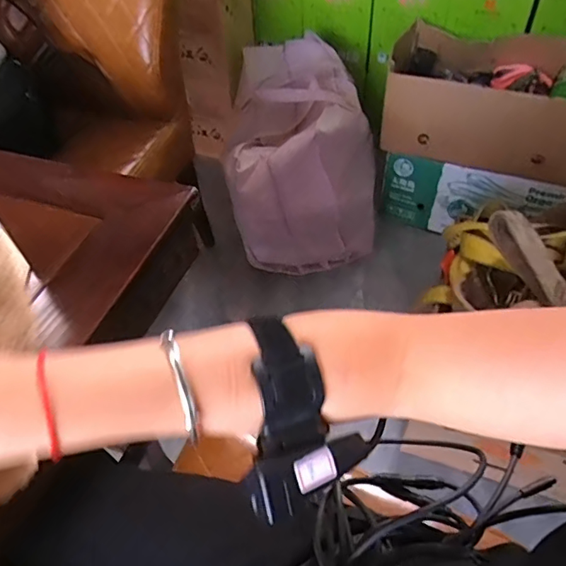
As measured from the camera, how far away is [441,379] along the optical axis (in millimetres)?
265

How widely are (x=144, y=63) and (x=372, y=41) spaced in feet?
2.80

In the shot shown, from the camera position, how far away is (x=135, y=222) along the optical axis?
1.607 feet

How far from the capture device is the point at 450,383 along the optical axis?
26.2cm

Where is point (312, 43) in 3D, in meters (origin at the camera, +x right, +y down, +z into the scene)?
(0.081, -0.658, 1.382)

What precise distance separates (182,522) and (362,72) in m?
1.55

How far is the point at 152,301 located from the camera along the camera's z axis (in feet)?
1.68

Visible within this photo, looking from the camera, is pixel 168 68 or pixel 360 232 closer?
pixel 168 68

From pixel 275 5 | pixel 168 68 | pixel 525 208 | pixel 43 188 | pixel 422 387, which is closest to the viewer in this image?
pixel 422 387

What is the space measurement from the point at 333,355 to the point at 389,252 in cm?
117.0

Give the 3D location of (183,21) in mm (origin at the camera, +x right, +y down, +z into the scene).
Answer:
(-286, -749, 1435)

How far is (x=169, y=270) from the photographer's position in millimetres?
537

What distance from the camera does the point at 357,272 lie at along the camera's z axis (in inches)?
51.82

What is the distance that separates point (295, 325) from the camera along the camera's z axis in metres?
0.29

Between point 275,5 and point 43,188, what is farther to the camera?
point 275,5

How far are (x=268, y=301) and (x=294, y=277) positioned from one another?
107 mm

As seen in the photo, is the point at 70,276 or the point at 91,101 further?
the point at 91,101

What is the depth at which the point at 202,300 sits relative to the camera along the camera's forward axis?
134.9 centimetres

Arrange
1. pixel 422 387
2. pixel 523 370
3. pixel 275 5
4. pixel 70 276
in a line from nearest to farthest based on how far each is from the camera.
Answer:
pixel 523 370, pixel 422 387, pixel 70 276, pixel 275 5

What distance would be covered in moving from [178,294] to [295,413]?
1111 mm

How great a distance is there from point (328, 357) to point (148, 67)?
3.006ft

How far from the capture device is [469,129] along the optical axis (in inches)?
48.71

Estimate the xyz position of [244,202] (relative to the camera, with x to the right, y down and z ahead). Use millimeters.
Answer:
(-88, -183, 1135)
